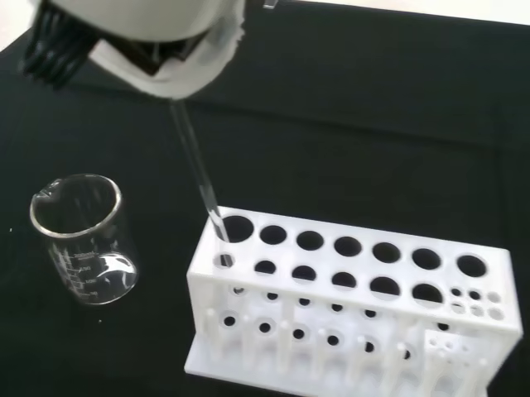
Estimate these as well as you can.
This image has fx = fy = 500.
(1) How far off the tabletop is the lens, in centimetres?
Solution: 38.0
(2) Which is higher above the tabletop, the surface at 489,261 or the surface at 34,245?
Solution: surface at 489,261
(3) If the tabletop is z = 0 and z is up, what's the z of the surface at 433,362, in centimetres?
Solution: 3.7
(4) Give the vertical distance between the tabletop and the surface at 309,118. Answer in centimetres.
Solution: 0.0
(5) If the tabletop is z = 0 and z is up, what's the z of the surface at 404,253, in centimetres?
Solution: 8.1
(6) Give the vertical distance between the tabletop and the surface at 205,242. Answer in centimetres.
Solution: 8.6
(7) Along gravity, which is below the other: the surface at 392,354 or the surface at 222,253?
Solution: surface at 392,354
